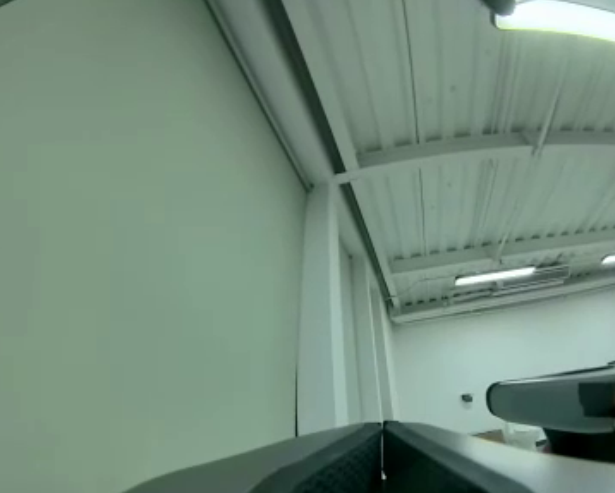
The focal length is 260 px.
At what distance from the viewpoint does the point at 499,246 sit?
7.783 ft

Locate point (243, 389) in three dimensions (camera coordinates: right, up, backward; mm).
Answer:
(-242, -468, -816)

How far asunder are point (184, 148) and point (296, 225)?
81.4 centimetres

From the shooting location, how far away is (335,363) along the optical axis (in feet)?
3.81

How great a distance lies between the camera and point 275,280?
120.5 centimetres

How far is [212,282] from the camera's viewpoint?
83.0 cm

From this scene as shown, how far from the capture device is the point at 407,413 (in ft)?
9.91

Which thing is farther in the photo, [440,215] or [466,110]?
[440,215]

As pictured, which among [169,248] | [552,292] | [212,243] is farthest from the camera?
[552,292]

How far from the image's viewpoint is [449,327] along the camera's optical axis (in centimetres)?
340.9

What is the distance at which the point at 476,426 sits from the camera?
2.50 metres

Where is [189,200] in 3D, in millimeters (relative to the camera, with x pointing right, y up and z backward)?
(-353, 144, -806)

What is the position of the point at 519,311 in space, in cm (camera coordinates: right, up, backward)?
(324.8, -89.7, -303.3)

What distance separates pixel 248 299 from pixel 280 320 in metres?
0.24

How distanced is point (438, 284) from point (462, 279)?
1.998 feet

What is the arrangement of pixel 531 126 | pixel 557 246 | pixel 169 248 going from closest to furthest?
pixel 169 248
pixel 531 126
pixel 557 246

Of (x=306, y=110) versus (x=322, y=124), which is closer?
(x=306, y=110)

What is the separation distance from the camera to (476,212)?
2.22 m

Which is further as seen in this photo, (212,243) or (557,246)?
(557,246)

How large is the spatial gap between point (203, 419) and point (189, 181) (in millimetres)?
689

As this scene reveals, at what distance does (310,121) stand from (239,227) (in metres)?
0.84

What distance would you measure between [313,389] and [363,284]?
1303 millimetres

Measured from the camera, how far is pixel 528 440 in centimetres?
165.6
